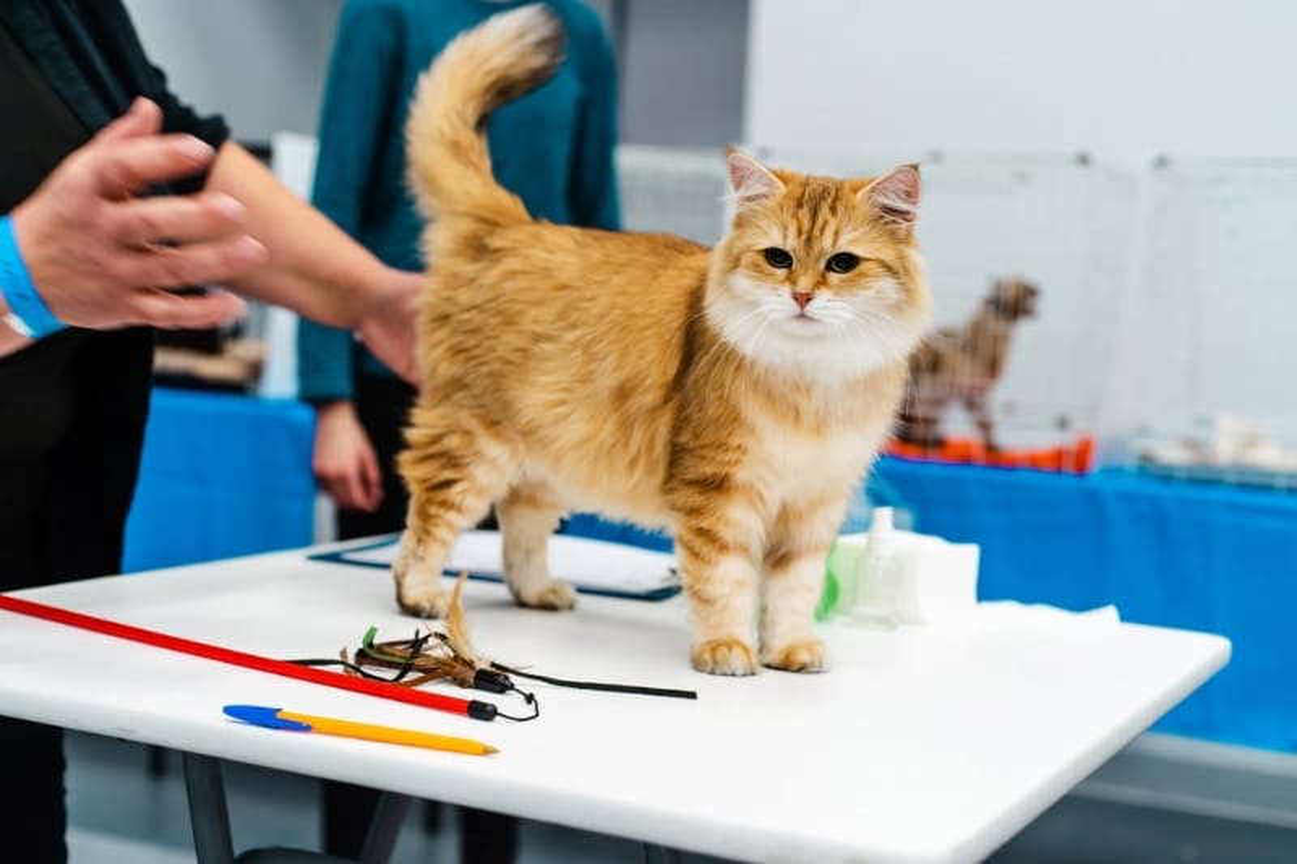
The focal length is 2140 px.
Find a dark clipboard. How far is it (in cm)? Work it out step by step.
Position in the image: (485, 574)
Edge pixels: (310, 555), (676, 594)
Span in the image = √((676 − 310)² + (594 − 555)²) = 368 px
Real span ≈ 29.0 cm
Distance from the camera = focal length × real span ÷ span in the image = 2140 × 29.0 ÷ 368 = 168.6 cm
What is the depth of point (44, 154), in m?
1.446
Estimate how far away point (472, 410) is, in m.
1.488
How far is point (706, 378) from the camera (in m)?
1.392
